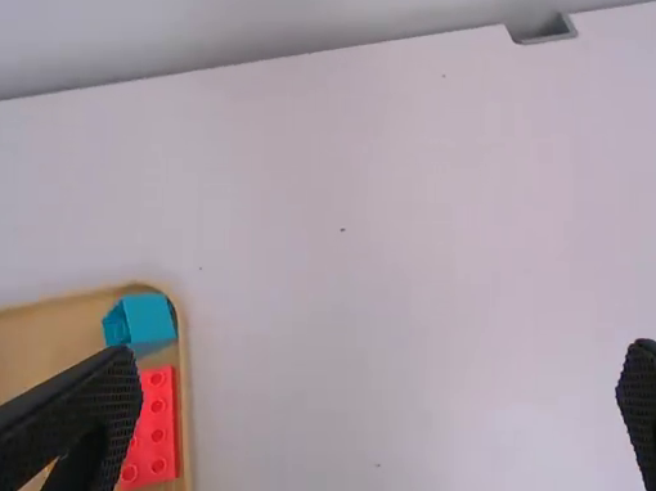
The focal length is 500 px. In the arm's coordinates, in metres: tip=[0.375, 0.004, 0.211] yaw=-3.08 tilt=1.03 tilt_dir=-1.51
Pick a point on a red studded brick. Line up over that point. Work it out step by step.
Red studded brick: at (154, 428)
Spot straight below the gripper: (380, 465)
Error right in the image ≈ -0.133 m
Error up in the image ≈ 0.017 m
Image right, in the arm's axes = (cos(yaw), sin(yaw)) = (cos(-3.08), sin(-3.08)) = (-0.998, -0.062)
Image up, in the arm's axes = (-sin(yaw), cos(yaw)) = (0.062, -0.998)
Move = error right * image right + error up * image up = -0.133 * (-0.998, -0.062) + 0.017 * (0.062, -0.998) = (0.134, -0.009) m
Target = tip + move = (0.375, 0.004) + (0.134, -0.009) = (0.509, -0.005) m
Distance to move = sqrt(0.134^2 + (-0.009)^2) = 0.134 m
Already lined up (within 0.02 m)? 0.134 >= 0.02, so no
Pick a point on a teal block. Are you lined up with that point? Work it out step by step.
Teal block: at (151, 316)
Spot straight below the gripper: (380, 465)
Error right in the image ≈ -0.145 m
Error up in the image ≈ 0.081 m
Image right, in the arm's axes = (cos(yaw), sin(yaw)) = (cos(-3.08), sin(-3.08)) = (-0.998, -0.062)
Image up, in the arm's axes = (-sin(yaw), cos(yaw)) = (0.062, -0.998)
Move = error right * image right + error up * image up = -0.145 * (-0.998, -0.062) + 0.081 * (0.062, -0.998) = (0.150, -0.072) m
Target = tip + move = (0.375, 0.004) + (0.150, -0.072) = (0.525, -0.068) m
Distance to move = sqrt(0.150^2 + (-0.072)^2) = 0.166 m
Lined up (within 0.02 m)? 0.166 >= 0.02, so no
